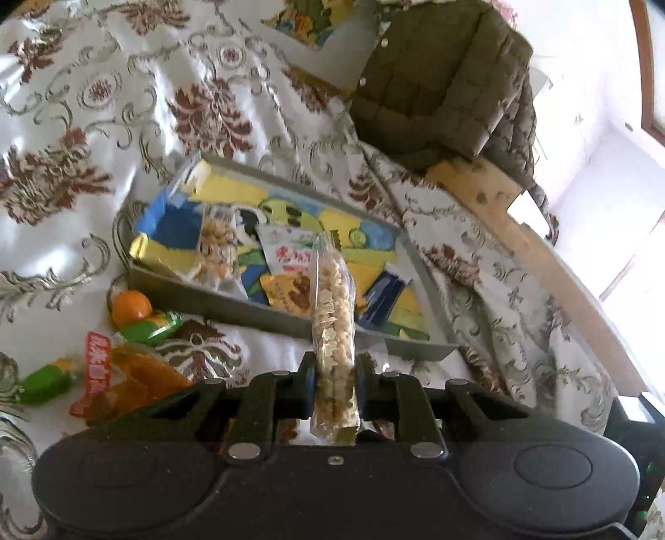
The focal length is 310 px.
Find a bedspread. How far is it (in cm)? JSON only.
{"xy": [109, 90], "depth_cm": 27.7}
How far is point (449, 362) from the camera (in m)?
0.38
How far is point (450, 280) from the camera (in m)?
0.49
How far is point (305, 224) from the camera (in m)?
0.43
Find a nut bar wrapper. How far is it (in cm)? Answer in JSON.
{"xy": [336, 420], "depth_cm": 12.0}
